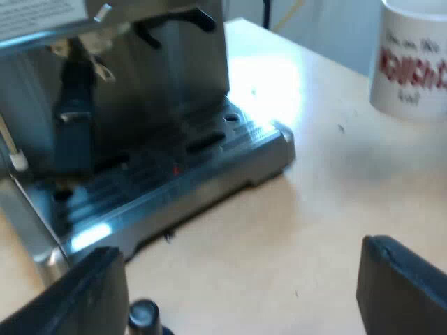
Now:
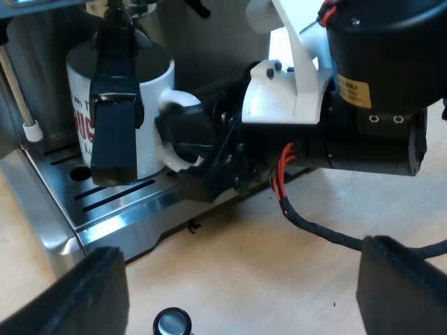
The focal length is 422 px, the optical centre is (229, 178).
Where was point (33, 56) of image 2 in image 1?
[14, 96]
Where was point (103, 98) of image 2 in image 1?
[62, 117]
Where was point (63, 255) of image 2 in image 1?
[50, 267]
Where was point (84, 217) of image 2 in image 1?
[67, 231]
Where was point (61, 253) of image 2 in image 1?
[49, 265]
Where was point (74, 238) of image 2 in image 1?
[58, 248]
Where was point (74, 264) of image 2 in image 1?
[61, 273]
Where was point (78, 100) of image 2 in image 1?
hidden
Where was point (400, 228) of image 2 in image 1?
[357, 222]
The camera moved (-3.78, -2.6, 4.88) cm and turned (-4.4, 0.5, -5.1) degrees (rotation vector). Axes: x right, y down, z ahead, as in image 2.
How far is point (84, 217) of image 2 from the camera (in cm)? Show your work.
Same point in image 1: (67, 231)
Lens distortion: small
With the camera's turn undone = (67, 231) rotated by (4.4, -0.5, 5.1) degrees = (61, 184)
Shift in y = 184 - 217 = -33 px
Pixels from centre = 184 - 178 = 6 px
Depth = (focal length · move down - pixels from centre · move ahead) / shift = (422 · (-2.6) - 6 · 4.88) / (-33) = (-1097.2 - 29.28) / (-33) = -1126.48 / (-33) = 34.1 cm
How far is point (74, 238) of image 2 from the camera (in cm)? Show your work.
Same point in image 1: (58, 248)
Lens distortion: small
With the camera's turn undone = (58, 248) rotated by (4.4, -0.5, 5.1) degrees = (51, 200)
Shift in y = 200 - 238 = -38 px
Pixels from centre = 200 - 178 = 22 px
Depth = (focal length · move down - pixels from centre · move ahead) / shift = (422 · (-2.6) - 22 · 4.88) / (-38) = (-1097.2 - 107.36) / (-38) = -1204.56 / (-38) = 31.7 cm
